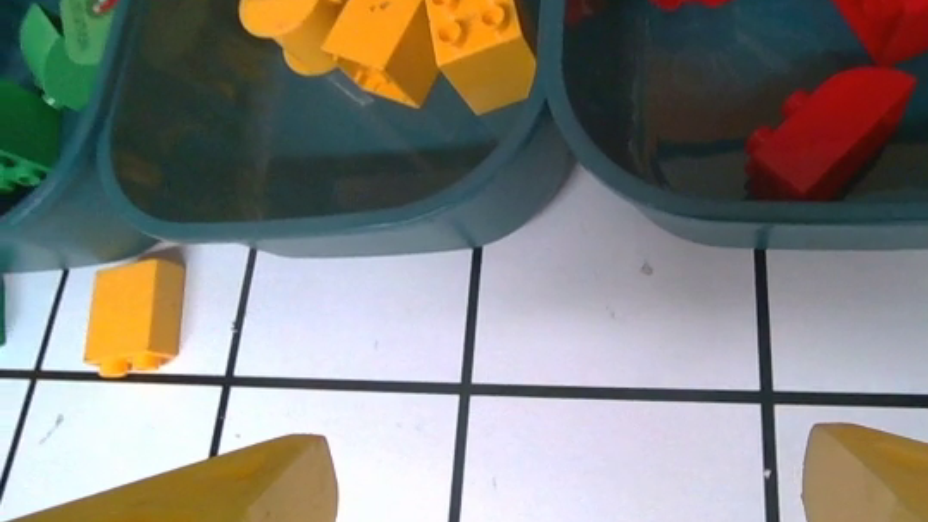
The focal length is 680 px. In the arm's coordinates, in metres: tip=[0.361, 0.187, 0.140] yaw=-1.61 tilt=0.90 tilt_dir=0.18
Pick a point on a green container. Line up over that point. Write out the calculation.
Green container: at (52, 250)
Where the gripper would land: (678, 488)
Gap right in the picture: about -0.223 m
Gap up in the picture: about 0.087 m
Picture right, in the arm's axes = (cos(yaw), sin(yaw)) = (cos(-1.61), sin(-1.61)) = (-0.039, -0.999)
Picture up, in the arm's axes = (-sin(yaw), cos(yaw)) = (0.999, -0.039)
Move = gap right * picture right + gap up * picture up = -0.223 * (-0.039, -0.999) + 0.087 * (0.999, -0.039) = (0.096, 0.219) m
Target = tip + move = (0.361, 0.187) + (0.096, 0.219) = (0.457, 0.406) m
Distance to move = sqrt(0.096^2 + 0.219^2) = 0.239 m
Lined up before moving (within 0.02 m)? 0.239 >= 0.02, so no
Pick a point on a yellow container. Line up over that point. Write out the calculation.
Yellow container: at (346, 231)
Where the gripper would land: (678, 488)
Gap right in the picture: about -0.079 m
Gap up in the picture: about 0.068 m
Picture right, in the arm's axes = (cos(yaw), sin(yaw)) = (cos(-1.61), sin(-1.61)) = (-0.039, -0.999)
Picture up, in the arm's axes = (-sin(yaw), cos(yaw)) = (0.999, -0.039)
Move = gap right * picture right + gap up * picture up = -0.079 * (-0.039, -0.999) + 0.068 * (0.999, -0.039) = (0.071, 0.076) m
Target = tip + move = (0.361, 0.187) + (0.071, 0.076) = (0.432, 0.263) m
Distance to move = sqrt(0.071^2 + 0.076^2) = 0.104 m
Lined up before moving (within 0.02 m)? 0.104 >= 0.02, so no
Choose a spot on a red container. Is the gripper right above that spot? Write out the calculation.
Red container: at (827, 224)
Where the gripper would land: (678, 488)
Gap right in the picture: about 0.047 m
Gap up in the picture: about 0.054 m
Picture right, in the arm's axes = (cos(yaw), sin(yaw)) = (cos(-1.61), sin(-1.61)) = (-0.039, -0.999)
Picture up, in the arm's axes = (-sin(yaw), cos(yaw)) = (0.999, -0.039)
Move = gap right * picture right + gap up * picture up = 0.047 * (-0.039, -0.999) + 0.054 * (0.999, -0.039) = (0.052, -0.049) m
Target = tip + move = (0.361, 0.187) + (0.052, -0.049) = (0.413, 0.138) m
Distance to move = sqrt(0.052^2 + (-0.049)^2) = 0.071 m
Lined up (within 0.02 m)? 0.071 >= 0.02, so no
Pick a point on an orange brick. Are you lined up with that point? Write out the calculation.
Orange brick: at (136, 317)
Where the gripper would land: (678, 488)
Gap right in the picture: about -0.203 m
Gap up in the picture: about 0.066 m
Picture right, in the arm's axes = (cos(yaw), sin(yaw)) = (cos(-1.61), sin(-1.61)) = (-0.039, -0.999)
Picture up, in the arm's axes = (-sin(yaw), cos(yaw)) = (0.999, -0.039)
Move = gap right * picture right + gap up * picture up = -0.203 * (-0.039, -0.999) + 0.066 * (0.999, -0.039) = (0.074, 0.200) m
Target = tip + move = (0.361, 0.187) + (0.074, 0.200) = (0.435, 0.387) m
Distance to move = sqrt(0.074^2 + 0.200^2) = 0.213 m
Lined up (within 0.02 m)? 0.213 >= 0.02, so no
